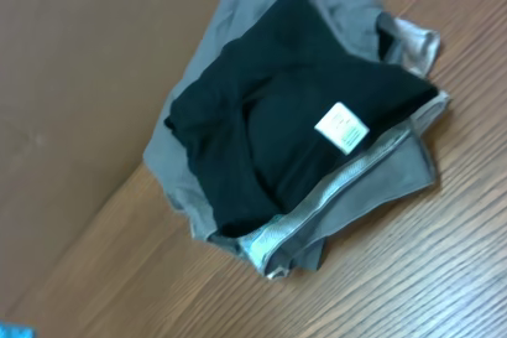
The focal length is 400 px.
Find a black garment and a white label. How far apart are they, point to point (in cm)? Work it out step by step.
Black garment: pixel (283, 73), depth ≈ 37.6 cm
White label: pixel (344, 129), depth ≈ 32.1 cm
Offset in the image plane ≈ 8.0 cm
Depth offset = 37.6 − 32.1 = 5.5 cm
Distance = √(offset in the image plane² + depth offset²) = √(8.0² + 5.5²) = 9.7 cm
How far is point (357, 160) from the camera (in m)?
0.350
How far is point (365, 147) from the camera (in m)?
0.343
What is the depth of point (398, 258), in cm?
36.9
